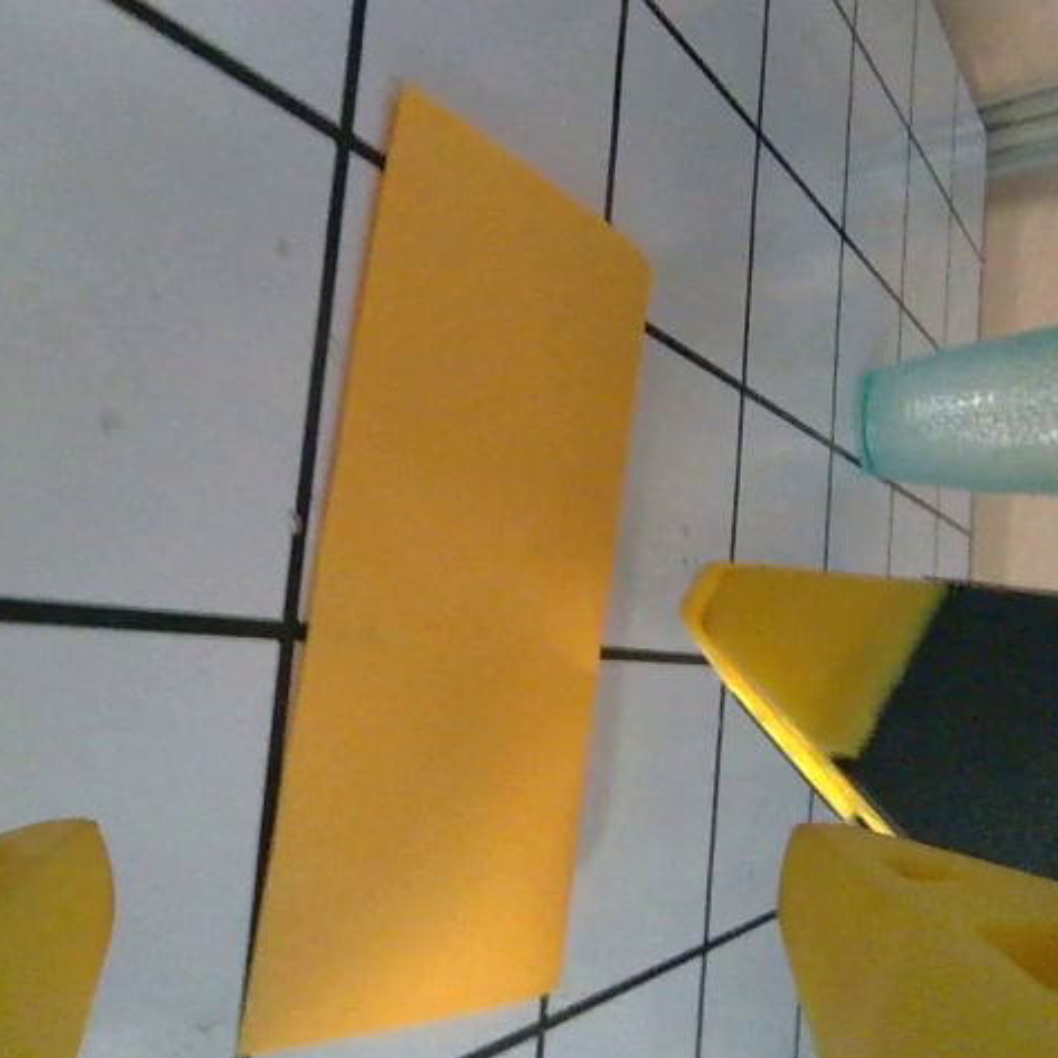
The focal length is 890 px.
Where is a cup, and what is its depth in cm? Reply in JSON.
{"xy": [971, 403], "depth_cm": 38.3}
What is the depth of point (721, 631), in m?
0.171
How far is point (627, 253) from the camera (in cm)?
26.2
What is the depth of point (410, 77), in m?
0.193
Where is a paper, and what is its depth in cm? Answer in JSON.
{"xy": [457, 627], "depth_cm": 20.7}
